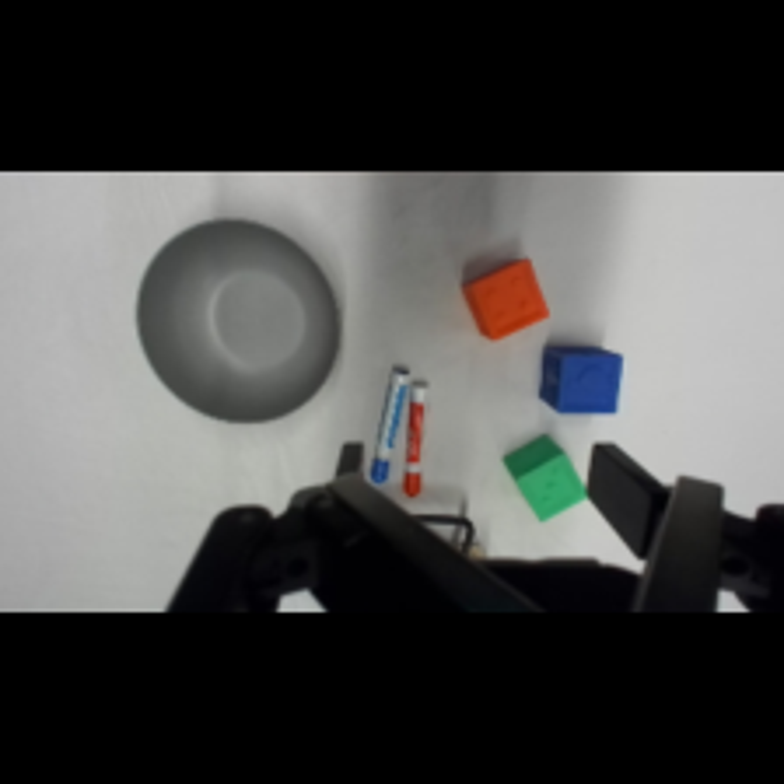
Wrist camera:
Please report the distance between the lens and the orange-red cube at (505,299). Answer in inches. It's 14.6 in away.
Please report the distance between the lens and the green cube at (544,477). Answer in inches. It's 16.0 in away.
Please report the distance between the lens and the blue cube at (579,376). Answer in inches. It's 15.0 in away.
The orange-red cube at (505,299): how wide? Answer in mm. That'd be about 59 mm.
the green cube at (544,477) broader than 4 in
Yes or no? No.
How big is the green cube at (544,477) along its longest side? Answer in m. around 0.074 m
